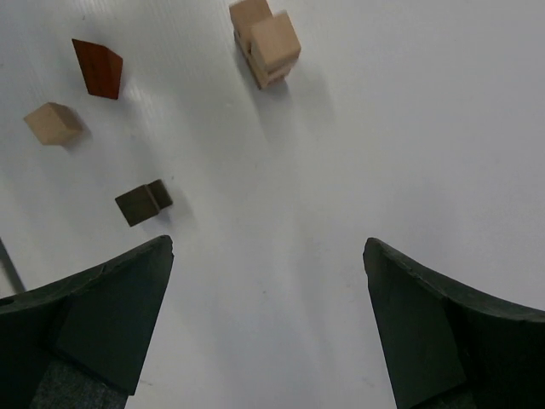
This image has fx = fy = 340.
Question: Tell me the along-axis distance from the gripper's tips to the dark brown block near [100, 66]. Use metres. Roughly is fine. Leave out the unit.
Answer: 0.21

Question: Tell me the along-axis distance from the gripper's tips to the wood block tower near [266, 37]. Use metres. Roughly is fine. Leave out the unit.
Answer: 0.17

Question: Tell me the along-axis distance from the gripper's tips to the light tan block near [54, 123]. Use metres. Roughly is fine. Leave out the unit.
Answer: 0.17

